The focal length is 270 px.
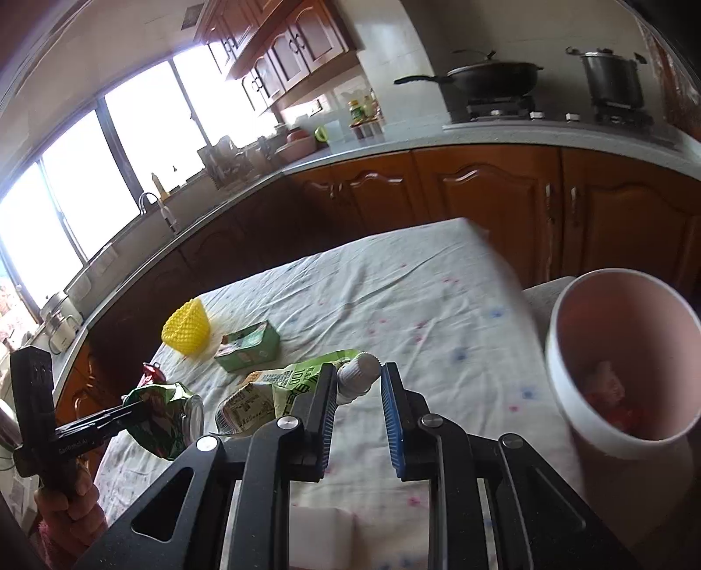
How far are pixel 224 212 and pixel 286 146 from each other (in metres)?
0.764

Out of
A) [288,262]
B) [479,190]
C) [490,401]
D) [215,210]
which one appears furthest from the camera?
[288,262]

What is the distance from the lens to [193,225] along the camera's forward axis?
1205 millimetres

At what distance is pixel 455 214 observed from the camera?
78.6 cm

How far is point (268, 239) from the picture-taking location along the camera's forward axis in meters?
1.443

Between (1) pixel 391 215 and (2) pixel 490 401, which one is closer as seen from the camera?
(2) pixel 490 401

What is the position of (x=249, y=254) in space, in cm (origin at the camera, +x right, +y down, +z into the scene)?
(-58.6, -25.5, 139.8)

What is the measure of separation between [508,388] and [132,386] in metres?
1.721

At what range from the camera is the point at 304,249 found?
62.57 inches

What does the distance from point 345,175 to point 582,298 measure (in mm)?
1016

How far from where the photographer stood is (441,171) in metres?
0.714

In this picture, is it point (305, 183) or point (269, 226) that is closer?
point (305, 183)

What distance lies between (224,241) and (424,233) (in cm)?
121.4

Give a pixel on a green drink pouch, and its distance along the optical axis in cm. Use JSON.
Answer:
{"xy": [280, 390], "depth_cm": 14.2}

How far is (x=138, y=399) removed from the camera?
0.174 m

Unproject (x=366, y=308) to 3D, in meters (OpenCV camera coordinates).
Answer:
(0.013, 0.009, 0.338)

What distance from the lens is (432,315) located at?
0.288 metres

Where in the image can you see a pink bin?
(621, 368)

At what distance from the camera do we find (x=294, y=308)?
0.401 m
